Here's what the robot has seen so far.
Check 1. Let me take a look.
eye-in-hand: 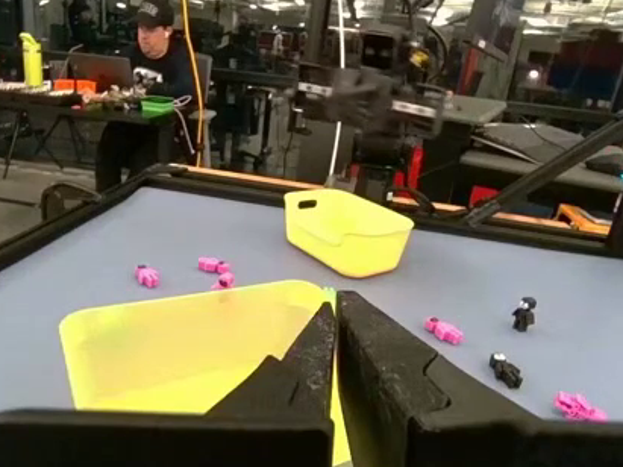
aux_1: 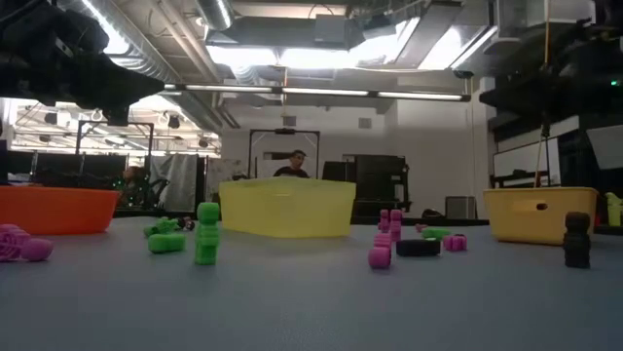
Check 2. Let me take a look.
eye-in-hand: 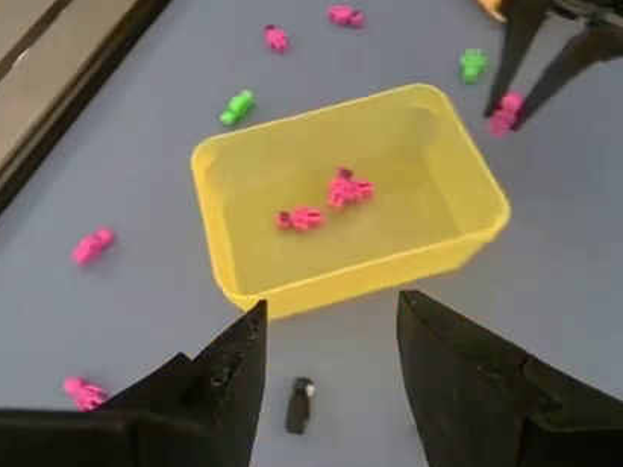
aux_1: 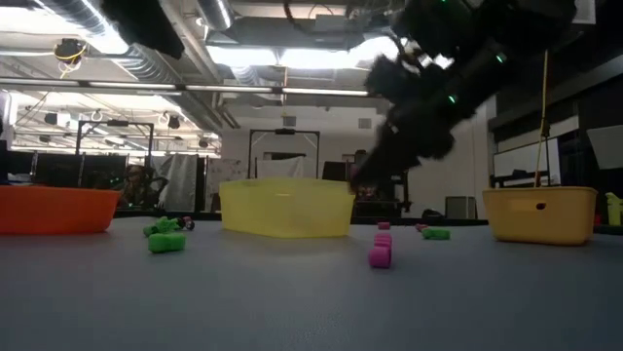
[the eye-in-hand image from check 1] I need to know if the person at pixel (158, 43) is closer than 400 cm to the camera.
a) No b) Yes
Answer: b)
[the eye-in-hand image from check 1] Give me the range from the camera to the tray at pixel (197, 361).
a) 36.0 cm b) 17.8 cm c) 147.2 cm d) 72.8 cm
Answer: a)
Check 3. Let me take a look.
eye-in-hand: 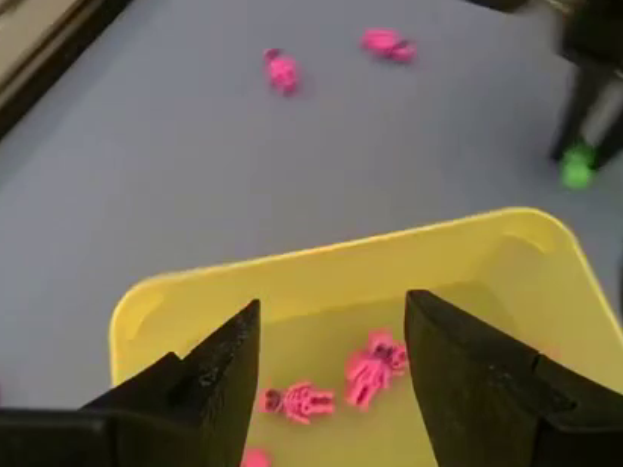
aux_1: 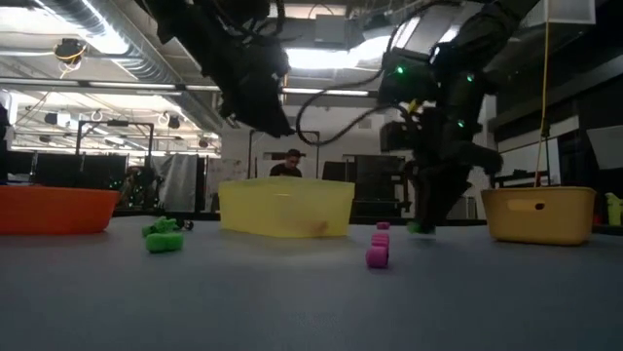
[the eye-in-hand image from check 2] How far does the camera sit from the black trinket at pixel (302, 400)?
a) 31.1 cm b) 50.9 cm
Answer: a)
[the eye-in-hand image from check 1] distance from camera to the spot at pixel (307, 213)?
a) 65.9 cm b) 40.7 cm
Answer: a)
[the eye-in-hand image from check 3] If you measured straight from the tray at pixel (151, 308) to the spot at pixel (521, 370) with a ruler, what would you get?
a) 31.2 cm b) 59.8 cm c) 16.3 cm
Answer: c)
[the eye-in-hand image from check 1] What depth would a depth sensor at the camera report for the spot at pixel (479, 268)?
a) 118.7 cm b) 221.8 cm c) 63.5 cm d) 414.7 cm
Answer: c)
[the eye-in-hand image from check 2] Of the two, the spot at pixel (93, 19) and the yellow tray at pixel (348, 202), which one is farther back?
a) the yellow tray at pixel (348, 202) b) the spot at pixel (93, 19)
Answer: b)
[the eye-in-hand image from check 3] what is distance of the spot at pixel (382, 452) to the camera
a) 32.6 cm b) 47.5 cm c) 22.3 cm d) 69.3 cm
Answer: c)
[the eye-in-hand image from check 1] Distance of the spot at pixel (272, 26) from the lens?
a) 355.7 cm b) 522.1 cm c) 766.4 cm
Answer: a)
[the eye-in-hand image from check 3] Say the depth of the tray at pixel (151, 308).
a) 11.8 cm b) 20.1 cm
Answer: b)
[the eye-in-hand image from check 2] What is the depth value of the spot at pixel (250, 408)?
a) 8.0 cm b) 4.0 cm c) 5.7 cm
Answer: a)
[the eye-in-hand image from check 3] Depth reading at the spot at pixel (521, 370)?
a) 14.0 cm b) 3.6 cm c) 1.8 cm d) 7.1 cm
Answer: d)
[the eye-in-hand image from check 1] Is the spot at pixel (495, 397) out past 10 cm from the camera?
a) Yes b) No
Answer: b)
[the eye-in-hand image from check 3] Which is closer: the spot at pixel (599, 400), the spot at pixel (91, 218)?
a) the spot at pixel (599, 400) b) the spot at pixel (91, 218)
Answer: a)
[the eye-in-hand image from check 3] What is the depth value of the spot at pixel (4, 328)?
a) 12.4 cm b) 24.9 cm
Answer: b)
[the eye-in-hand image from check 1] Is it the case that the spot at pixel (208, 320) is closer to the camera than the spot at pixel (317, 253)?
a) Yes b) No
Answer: a)
